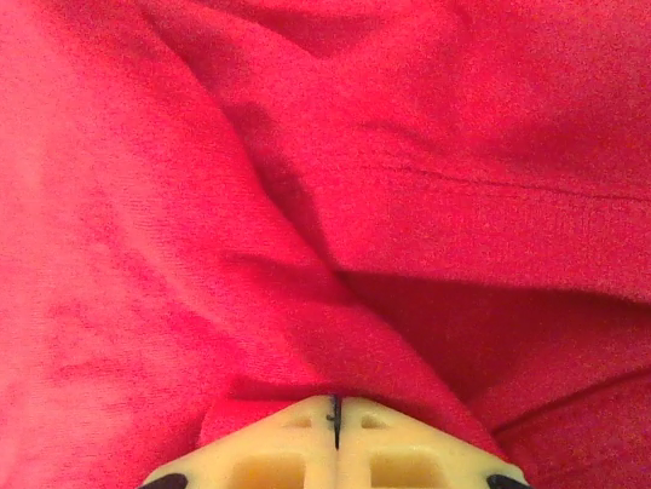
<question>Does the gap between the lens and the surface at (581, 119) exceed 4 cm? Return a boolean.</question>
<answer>True</answer>
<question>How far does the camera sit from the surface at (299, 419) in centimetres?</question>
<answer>8.1</answer>
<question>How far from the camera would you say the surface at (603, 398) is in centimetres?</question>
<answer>8.6</answer>
